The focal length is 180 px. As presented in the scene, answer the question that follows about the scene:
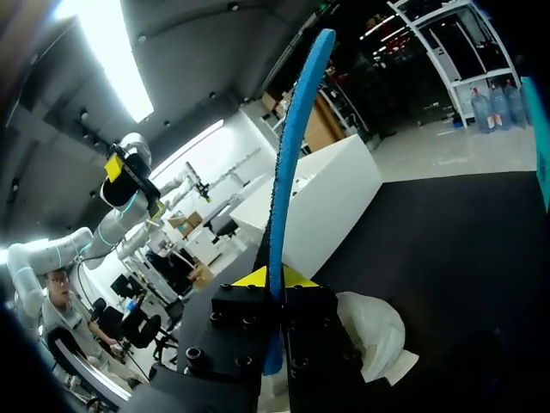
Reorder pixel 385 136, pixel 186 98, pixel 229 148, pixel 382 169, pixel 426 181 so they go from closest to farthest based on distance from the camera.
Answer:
1. pixel 426 181
2. pixel 382 169
3. pixel 385 136
4. pixel 186 98
5. pixel 229 148

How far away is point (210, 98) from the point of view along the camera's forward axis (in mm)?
4291

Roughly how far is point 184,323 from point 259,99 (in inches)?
216.08

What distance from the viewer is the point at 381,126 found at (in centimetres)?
324.2

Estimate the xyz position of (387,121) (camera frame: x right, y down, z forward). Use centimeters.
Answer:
(250.1, -183.3, 325.8)

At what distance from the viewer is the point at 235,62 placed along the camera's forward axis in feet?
10.60

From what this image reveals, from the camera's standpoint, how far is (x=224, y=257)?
129.46 inches

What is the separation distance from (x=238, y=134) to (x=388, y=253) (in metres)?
5.03

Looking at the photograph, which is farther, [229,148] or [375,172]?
[229,148]

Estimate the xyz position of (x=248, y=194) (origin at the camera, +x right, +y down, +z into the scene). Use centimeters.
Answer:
(-24.0, -7.9, 157.4)

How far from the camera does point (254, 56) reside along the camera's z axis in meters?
3.15

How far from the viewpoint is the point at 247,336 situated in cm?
5.8

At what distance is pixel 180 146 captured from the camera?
4.12 meters

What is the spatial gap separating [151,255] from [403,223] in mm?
4485

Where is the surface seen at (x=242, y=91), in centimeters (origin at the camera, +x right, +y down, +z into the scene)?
(-96.9, -321.3, 449.6)

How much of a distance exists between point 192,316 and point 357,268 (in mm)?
519

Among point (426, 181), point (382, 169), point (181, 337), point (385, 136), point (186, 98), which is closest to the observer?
point (426, 181)

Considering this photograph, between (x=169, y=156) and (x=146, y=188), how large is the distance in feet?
15.32

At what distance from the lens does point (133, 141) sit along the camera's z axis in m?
0.31

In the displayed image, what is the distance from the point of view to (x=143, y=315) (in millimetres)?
1214

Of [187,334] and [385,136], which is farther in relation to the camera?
[385,136]

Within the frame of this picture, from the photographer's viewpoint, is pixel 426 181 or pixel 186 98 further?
pixel 186 98

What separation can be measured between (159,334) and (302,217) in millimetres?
2679
